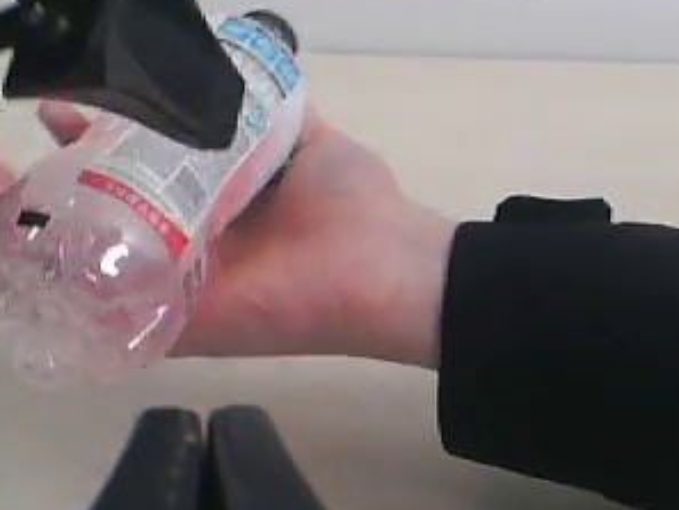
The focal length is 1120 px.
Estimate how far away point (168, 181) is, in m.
0.307
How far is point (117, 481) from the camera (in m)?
0.098
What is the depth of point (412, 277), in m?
0.329
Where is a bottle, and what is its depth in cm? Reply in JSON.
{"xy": [133, 236], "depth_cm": 30.0}
